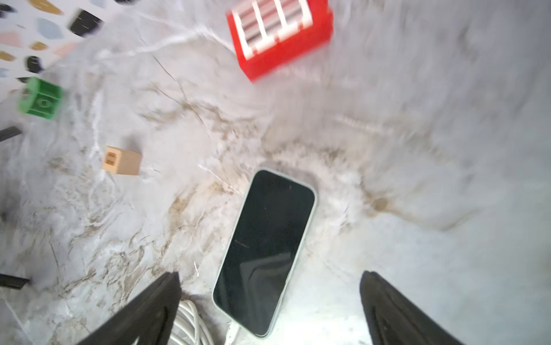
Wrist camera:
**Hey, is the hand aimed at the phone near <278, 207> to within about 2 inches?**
Yep

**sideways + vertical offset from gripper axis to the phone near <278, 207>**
Right 0.2 inches, then down 1.3 inches

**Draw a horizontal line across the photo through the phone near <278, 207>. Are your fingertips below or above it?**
Below

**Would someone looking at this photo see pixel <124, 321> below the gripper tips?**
Yep

